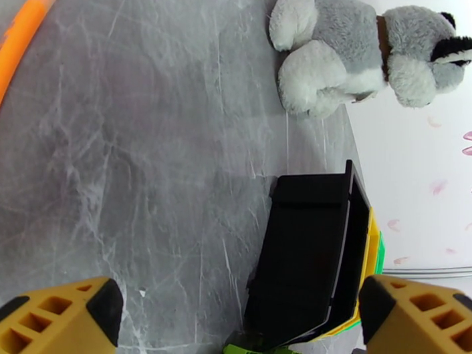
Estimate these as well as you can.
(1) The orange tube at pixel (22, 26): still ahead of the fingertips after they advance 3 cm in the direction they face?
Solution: Yep.
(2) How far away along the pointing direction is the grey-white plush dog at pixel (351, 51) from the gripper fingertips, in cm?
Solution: 20.3 cm.
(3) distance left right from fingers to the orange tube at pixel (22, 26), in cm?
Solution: 10.2 cm to the left.
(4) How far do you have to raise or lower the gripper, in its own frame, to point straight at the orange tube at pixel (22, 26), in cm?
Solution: 9.8 cm up.
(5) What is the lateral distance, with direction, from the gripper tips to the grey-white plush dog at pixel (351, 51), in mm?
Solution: 105 mm to the right.
